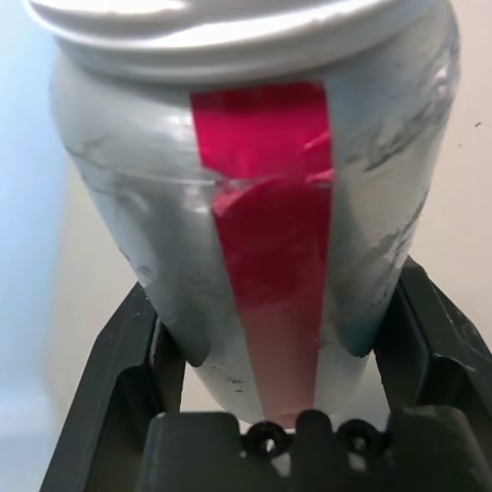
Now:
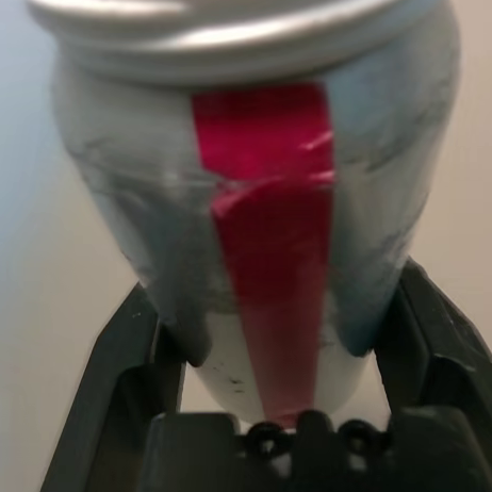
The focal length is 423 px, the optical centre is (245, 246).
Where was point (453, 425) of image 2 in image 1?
on the gripper
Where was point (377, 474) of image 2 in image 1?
on the gripper
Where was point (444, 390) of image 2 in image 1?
on the gripper
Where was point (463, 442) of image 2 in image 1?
on the gripper
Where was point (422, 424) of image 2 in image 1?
on the gripper
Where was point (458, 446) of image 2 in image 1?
on the gripper
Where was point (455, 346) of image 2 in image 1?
on the gripper
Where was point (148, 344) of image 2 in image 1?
on the gripper
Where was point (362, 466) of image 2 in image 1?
on the gripper
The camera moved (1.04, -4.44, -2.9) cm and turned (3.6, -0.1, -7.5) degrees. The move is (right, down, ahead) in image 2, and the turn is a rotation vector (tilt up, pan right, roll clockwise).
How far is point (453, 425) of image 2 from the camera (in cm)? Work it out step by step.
Same point in image 1: it moves with the camera, so can't triangulate
Depth by eye ≈ 6.5 cm
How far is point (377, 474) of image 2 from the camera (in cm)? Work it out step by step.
Same point in image 1: it moves with the camera, so can't triangulate
Depth by eye ≈ 5.7 cm
